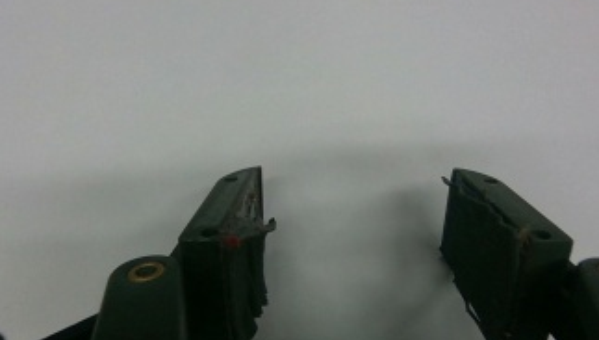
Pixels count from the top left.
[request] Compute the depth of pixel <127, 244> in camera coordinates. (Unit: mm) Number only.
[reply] 140
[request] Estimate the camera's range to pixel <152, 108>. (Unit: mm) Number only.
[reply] 161
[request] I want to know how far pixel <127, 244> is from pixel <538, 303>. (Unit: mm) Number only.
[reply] 125
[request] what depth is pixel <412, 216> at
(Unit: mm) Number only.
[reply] 139
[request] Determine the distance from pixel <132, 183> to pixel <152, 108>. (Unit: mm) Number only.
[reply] 31
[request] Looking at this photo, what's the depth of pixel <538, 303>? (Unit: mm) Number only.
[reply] 72
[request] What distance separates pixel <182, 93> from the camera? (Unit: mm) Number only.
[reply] 163
